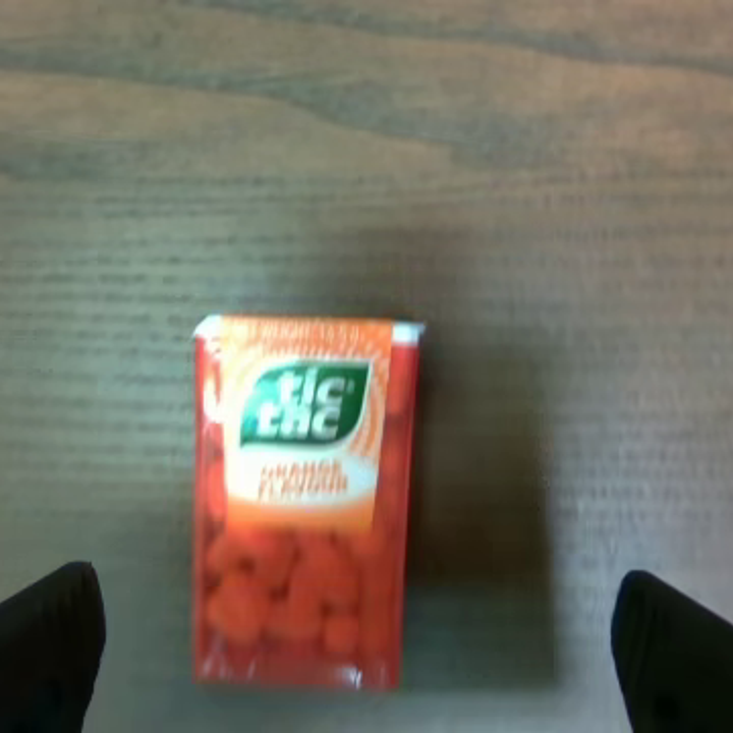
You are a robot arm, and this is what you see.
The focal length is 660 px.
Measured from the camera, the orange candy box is 11.1 centimetres away.
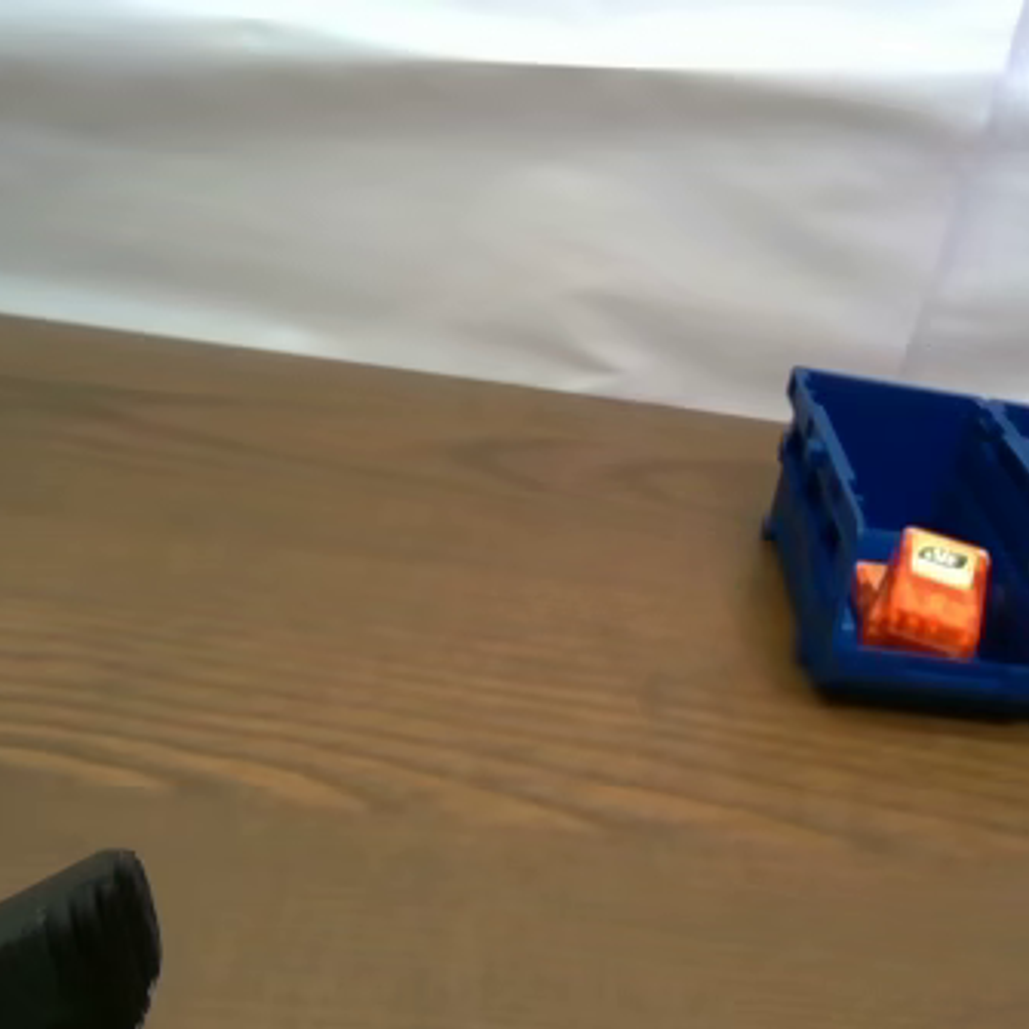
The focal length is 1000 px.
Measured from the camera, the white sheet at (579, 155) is 53.5 centimetres away.
